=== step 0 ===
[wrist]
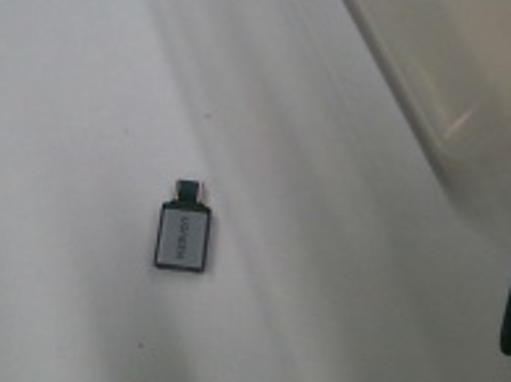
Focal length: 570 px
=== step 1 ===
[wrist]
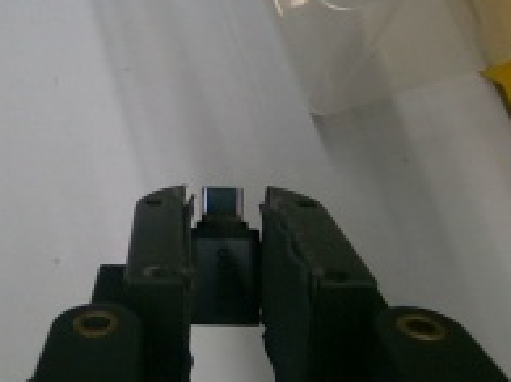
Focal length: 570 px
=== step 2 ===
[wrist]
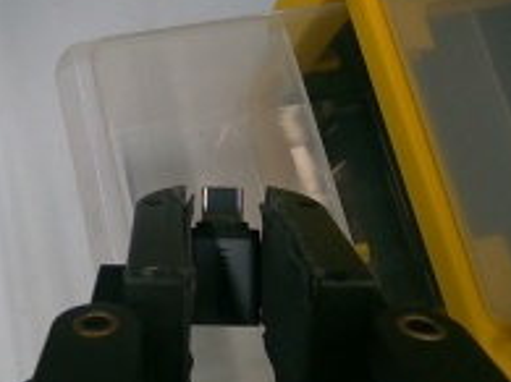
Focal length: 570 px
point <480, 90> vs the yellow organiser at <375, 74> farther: The yellow organiser at <375, 74>.
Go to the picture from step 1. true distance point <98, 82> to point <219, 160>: 5.3 cm.
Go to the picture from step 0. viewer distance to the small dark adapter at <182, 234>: 16.1 cm.
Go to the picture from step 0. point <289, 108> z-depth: 18.5 cm.
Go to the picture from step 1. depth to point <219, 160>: 20.2 cm.
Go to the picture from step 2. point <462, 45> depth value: 16.5 cm.
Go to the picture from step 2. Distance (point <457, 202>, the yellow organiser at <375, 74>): 4.9 cm.
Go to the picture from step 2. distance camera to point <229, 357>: 26.5 cm.
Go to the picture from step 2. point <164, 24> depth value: 30.3 cm.
